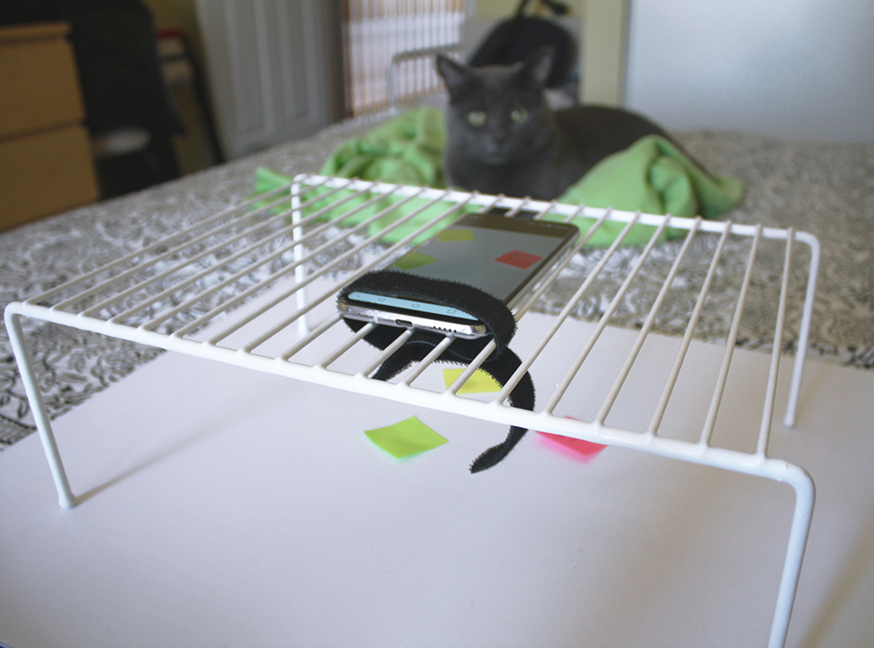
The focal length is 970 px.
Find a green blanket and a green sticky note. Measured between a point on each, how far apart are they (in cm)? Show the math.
Green blanket: at (598, 188), depth ~ 90.0 cm
Green sticky note: at (405, 438), depth ~ 60.3 cm
Difference in the image plane ~ 25.9 cm
Depth difference = 90.0 - 60.3 = 29.7 cm
Total distance = sqrt(difference in the image plane**2 + depth difference**2) = sqrt(25.9**2 + 29.7**2) = 39.4 cm
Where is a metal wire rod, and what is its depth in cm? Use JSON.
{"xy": [775, 351], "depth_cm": 47.0}
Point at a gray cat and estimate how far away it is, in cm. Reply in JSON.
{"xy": [524, 131], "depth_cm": 88.8}
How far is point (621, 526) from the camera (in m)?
0.54
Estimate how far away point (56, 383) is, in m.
0.64
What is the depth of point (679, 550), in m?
0.52
